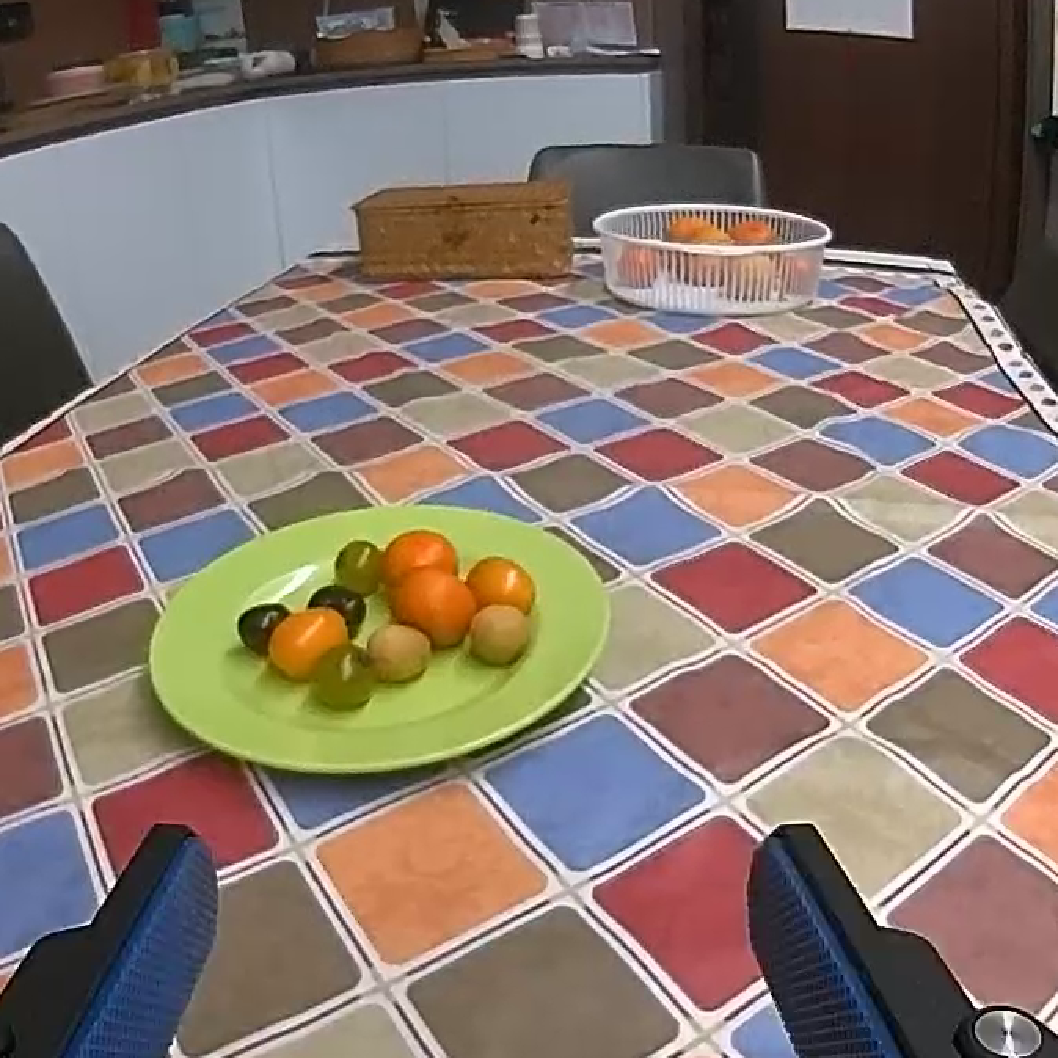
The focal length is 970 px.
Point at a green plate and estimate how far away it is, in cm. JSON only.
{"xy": [211, 680], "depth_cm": 43.7}
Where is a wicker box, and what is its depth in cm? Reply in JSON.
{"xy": [515, 226], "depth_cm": 107.7}
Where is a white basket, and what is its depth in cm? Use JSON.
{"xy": [672, 275], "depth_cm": 91.4}
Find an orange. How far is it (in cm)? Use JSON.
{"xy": [429, 601], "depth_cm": 44.4}
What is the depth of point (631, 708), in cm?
42.2
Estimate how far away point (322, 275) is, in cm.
118.9
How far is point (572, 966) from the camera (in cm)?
30.5
